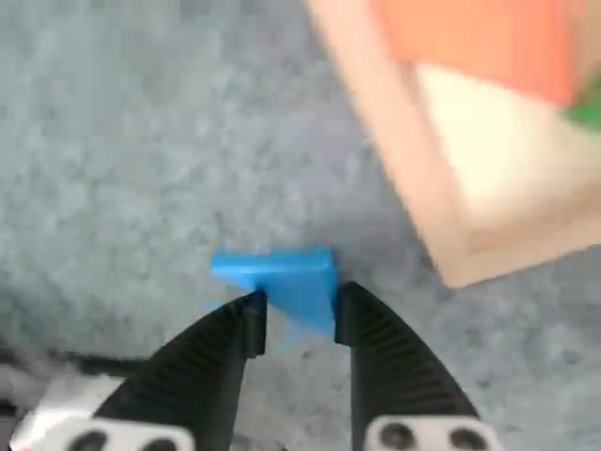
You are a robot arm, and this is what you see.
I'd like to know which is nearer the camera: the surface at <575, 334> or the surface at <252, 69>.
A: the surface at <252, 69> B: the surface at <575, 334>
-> A
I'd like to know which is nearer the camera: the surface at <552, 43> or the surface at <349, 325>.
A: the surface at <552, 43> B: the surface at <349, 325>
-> A
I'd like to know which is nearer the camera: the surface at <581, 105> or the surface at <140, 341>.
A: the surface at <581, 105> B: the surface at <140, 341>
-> A
